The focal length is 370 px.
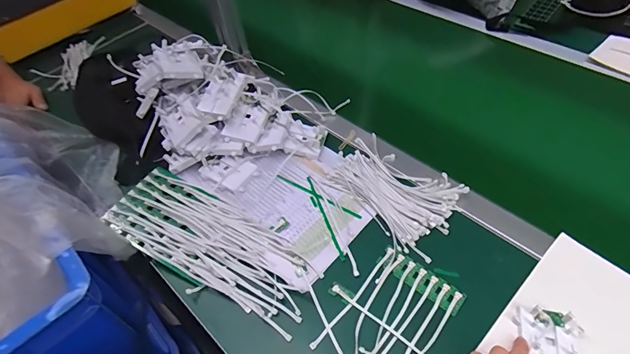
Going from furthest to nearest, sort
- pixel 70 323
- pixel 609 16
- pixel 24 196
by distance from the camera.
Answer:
pixel 609 16, pixel 24 196, pixel 70 323

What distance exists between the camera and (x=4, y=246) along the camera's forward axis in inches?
15.68

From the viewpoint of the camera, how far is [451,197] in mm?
533

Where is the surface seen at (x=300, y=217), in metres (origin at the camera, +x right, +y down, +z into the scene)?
(-0.022, 0.060, 0.544)

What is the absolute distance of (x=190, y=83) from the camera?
0.617 m

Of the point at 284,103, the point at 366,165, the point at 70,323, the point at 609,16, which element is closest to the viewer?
the point at 70,323

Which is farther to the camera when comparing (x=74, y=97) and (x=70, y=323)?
(x=74, y=97)

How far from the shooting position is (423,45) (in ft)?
3.533

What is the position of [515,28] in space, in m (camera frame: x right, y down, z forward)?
(0.423, -0.314, 0.791)

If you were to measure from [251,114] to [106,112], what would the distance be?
27.0 cm

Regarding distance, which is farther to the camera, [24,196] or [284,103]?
[284,103]

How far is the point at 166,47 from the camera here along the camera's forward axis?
0.609 m

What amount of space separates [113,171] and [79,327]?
10.63 inches

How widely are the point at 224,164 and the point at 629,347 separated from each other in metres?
0.581

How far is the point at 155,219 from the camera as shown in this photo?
528 millimetres

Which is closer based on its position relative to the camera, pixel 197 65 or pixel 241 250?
pixel 241 250

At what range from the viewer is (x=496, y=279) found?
1.542 feet

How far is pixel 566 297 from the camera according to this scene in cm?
45.7

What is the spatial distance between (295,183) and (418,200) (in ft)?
0.606

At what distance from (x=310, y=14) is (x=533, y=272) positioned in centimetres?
81.1

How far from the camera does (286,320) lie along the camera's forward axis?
0.452 meters

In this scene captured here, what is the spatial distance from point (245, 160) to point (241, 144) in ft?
0.085

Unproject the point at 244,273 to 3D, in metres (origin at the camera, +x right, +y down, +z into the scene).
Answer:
(-0.091, 0.124, 0.479)
